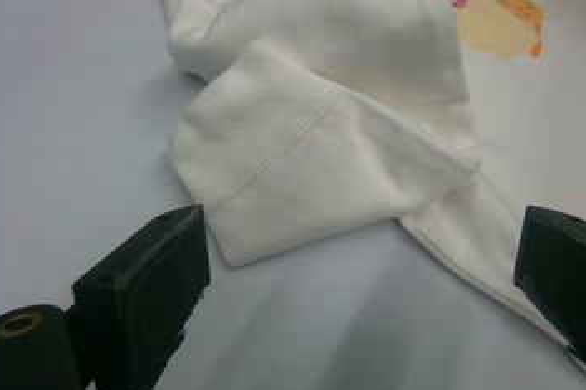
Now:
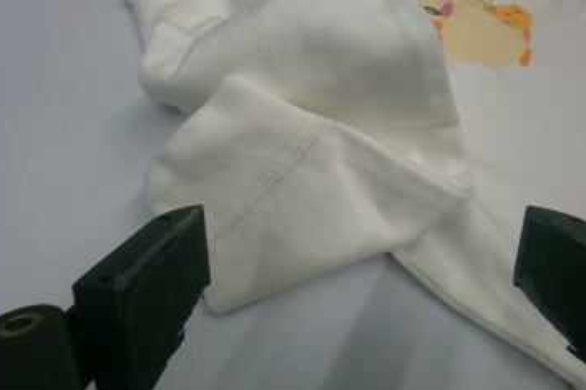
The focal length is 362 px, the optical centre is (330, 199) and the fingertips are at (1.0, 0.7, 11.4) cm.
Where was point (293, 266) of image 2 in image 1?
[306, 223]
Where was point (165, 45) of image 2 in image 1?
[193, 14]
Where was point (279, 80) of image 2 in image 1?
[301, 48]
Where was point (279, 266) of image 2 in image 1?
[294, 222]
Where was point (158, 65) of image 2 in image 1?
[186, 32]
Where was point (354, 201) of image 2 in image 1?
[366, 165]
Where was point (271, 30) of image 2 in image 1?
[295, 1]
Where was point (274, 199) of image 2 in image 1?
[291, 159]
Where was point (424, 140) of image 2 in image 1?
[435, 113]
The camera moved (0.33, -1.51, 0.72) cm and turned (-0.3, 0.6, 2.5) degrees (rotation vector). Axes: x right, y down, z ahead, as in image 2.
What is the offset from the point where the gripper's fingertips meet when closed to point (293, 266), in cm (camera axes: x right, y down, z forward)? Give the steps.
Same point in image 1: (306, 223)
Lens distortion: small
Corrected for the turn = (306, 223) rotated by (0.3, -0.6, -2.5) degrees = (303, 222)
Shift in y = 222 - 266 = -44 px
Pixels from centre = 222 - 199 = 23 px
Depth = (focal length * move down - pixels from centre * move ahead) / shift = (362 * (-1.51) - 23 * 0.72) / (-44) = (-546.62 - 16.56) / (-44) = -563.18 / (-44) = 12.8 cm
Right of the camera = (x - centre x) * depth / focal length = (293 - 330) * 12.8 / 362 = -1.3 cm
Down from the camera = (y - centre y) * depth / focal length = (266 - 199) * 12.8 / 362 = 2.4 cm
From the fingertips = (right, down, depth) - fingertips = (-1.3, 2.4, 12.8) - (1.0, 0.7, 11.4) = (-2.3, 1.7, 1.4) cm
Between the fingers? no
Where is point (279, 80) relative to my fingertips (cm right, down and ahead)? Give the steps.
Same point in image 1: (301, 48)
Lens distortion: small
Corrected for the turn = (301, 48) rotated by (0.3, -0.6, -2.5) degrees = (290, 47)
Shift in y = 47 - 80 = -33 px
Pixels from centre = 47 - 199 = -152 px
Depth = (focal length * move down - pixels from centre * move ahead) / shift = (362 * (-1.51) - (-152) * 0.72) / (-33) = (-546.62 - (-109.44)) / (-33) = -437.18 / (-33) = 13.2 cm
Right of the camera = (x - centre x) * depth / focal length = (279 - 330) * 13.2 / 362 = -1.9 cm
Down from the camera = (y - centre y) * depth / focal length = (80 - 199) * 13.2 / 362 = -4.3 cm
From the fingertips = (right, down, depth) - fingertips = (-1.9, -4.3, 13.2) - (1.0, 0.7, 11.4) = (-2.9, -5.0, 1.8) cm
Between the fingers? no
